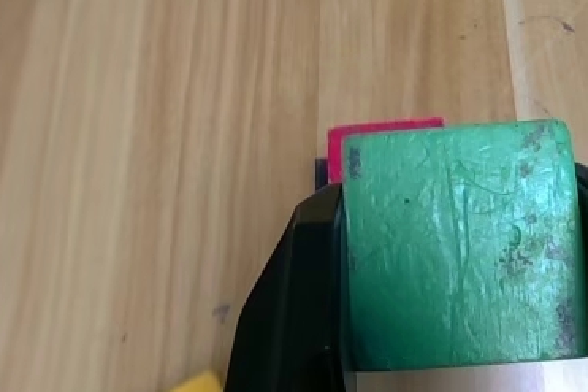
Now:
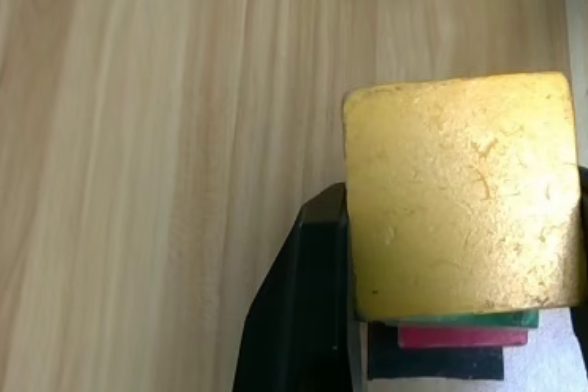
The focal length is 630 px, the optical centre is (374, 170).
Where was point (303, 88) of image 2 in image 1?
[252, 36]
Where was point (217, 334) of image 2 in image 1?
[171, 262]
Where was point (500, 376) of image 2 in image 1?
hidden
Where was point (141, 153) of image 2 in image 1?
[101, 103]
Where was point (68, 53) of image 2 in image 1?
[36, 20]
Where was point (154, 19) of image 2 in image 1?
out of view
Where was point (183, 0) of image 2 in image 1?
out of view
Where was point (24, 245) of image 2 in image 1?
out of view
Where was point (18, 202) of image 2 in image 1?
out of view
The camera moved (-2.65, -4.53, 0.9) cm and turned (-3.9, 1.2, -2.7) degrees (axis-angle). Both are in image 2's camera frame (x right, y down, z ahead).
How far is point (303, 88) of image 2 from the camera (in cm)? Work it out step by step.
In image 1: (252, 36)
Lens distortion: small
With the camera's turn undone = (252, 36) rotated by (3.9, -1.2, 2.7) degrees = (244, -16)
Disparity in y = -16 - 88 = -104 px
Pixels from centre = -16 - 170 = -186 px
Depth = (focal length * move down - pixels from centre * move ahead) / disparity = (630 * (-4.53) - (-186) * 0.9) / (-104) = (-2853.9 - (-167.4)) / (-104) = -2686.5 / (-104) = 25.8 cm
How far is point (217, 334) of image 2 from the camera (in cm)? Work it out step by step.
In image 1: (171, 262)
Lens distortion: small
With the camera's turn undone = (171, 262) rotated by (3.9, -1.2, 2.7) degrees = (155, 209)
Disparity in y = 209 - 334 = -125 px
Pixels from centre = 209 - 170 = 39 px
Depth = (focal length * move down - pixels from centre * move ahead) / disparity = (630 * (-4.53) - 39 * 0.9) / (-125) = (-2853.9 - 35.1) / (-125) = -2889 / (-125) = 23.1 cm
